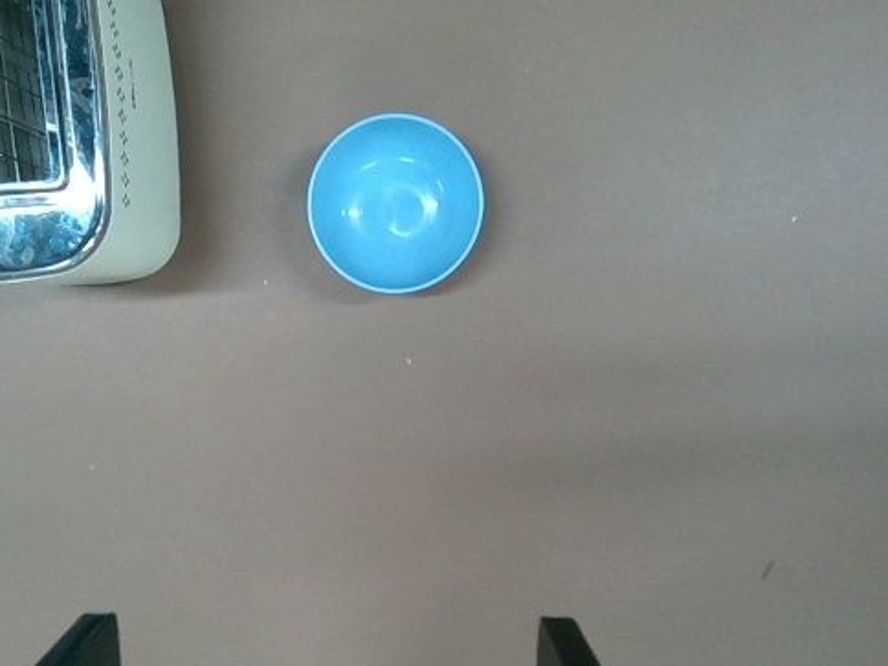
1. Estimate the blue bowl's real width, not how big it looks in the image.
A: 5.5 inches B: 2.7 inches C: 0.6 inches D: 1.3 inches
A
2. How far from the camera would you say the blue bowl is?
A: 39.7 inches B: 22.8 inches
B
